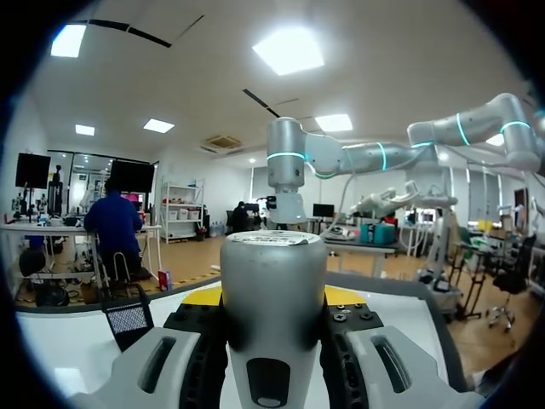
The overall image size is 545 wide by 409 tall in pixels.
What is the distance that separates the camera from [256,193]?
5865 millimetres

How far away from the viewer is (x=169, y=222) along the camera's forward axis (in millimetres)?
4135

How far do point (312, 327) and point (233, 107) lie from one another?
3.176 meters

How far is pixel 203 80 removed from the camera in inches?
70.66

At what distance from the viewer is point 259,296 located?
6.7 cm

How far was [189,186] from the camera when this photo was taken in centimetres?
459.5

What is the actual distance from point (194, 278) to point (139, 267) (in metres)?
1.100

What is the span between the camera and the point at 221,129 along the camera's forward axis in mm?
3434

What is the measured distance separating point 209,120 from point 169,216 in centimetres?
260.1

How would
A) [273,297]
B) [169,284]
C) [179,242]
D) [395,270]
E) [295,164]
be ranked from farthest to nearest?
[179,242] > [395,270] > [169,284] > [295,164] > [273,297]

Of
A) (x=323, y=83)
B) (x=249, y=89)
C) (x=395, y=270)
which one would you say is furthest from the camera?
(x=395, y=270)

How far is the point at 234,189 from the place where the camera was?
18.836 ft

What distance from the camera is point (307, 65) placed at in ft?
4.905

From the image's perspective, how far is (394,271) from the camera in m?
2.516

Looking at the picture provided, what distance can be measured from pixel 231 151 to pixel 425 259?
5.807 m

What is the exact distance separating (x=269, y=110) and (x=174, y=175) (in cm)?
322.3

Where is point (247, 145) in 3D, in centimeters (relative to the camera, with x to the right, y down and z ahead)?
(-75.9, -170.1, 437.8)

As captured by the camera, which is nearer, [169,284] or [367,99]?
[169,284]

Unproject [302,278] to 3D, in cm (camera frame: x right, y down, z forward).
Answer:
(1.0, 2.7, 6.9)

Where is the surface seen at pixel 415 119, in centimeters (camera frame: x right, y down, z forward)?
(238.3, -158.3, 211.7)

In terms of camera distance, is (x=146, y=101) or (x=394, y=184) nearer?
(x=146, y=101)

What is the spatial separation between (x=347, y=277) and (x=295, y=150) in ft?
1.552

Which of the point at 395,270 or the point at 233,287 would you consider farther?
the point at 395,270
